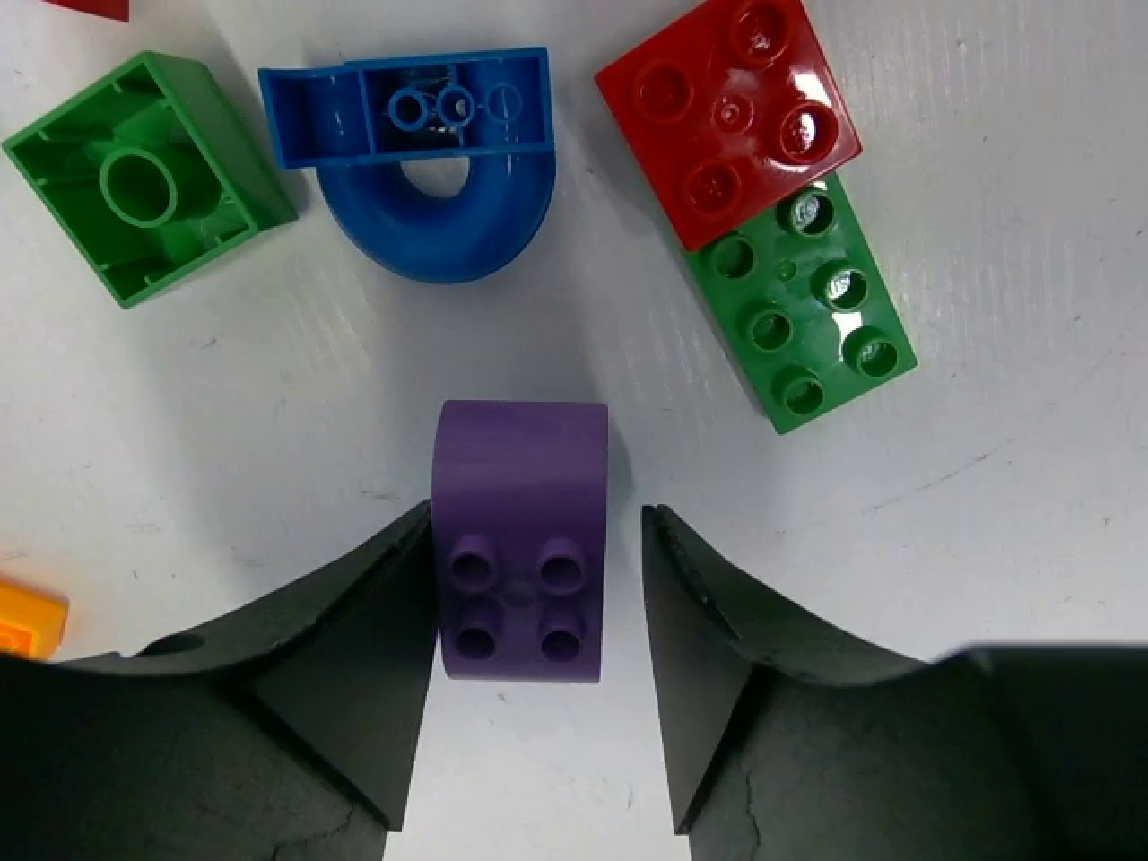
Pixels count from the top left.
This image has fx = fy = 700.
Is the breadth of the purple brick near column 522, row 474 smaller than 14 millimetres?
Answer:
No
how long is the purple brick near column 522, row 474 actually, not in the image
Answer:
54 millimetres
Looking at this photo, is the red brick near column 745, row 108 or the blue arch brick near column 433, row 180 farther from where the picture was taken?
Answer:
The blue arch brick
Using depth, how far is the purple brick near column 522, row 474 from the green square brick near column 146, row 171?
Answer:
86 millimetres
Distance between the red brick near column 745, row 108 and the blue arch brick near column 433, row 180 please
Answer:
62 millimetres
